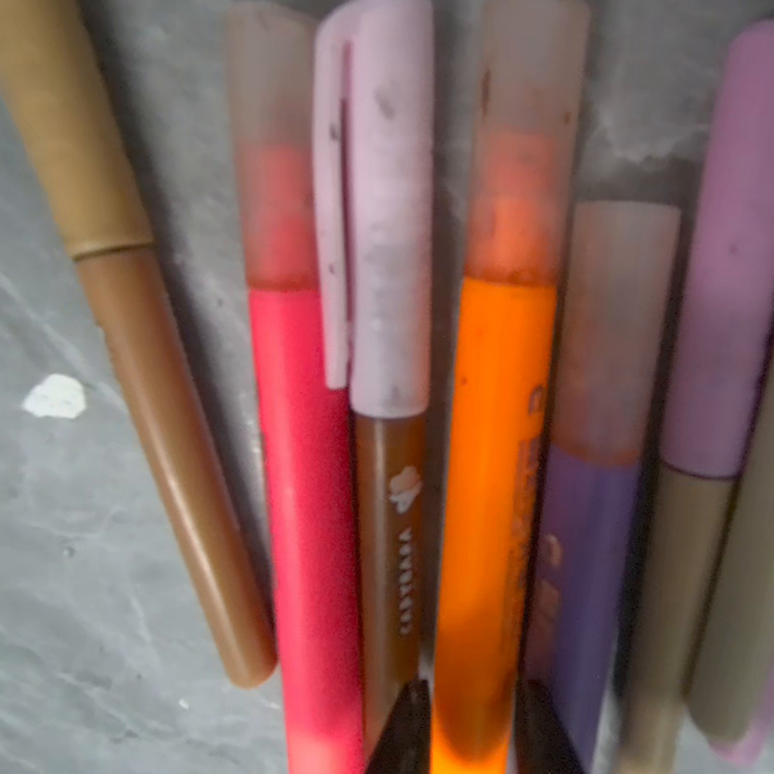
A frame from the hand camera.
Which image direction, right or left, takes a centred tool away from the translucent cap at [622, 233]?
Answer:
left
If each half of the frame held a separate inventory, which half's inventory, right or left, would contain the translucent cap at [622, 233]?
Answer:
right
